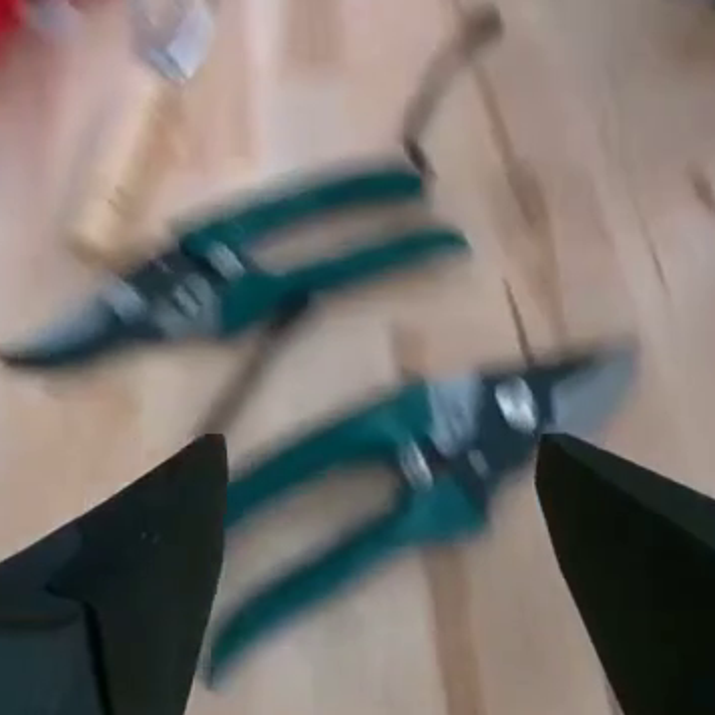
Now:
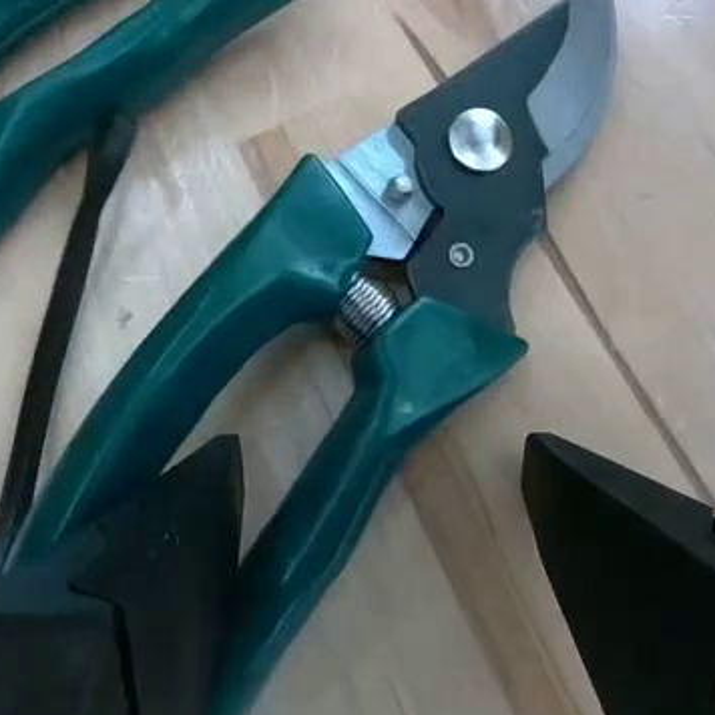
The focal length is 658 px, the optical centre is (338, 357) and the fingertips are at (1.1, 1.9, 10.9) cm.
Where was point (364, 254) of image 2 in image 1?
[426, 434]
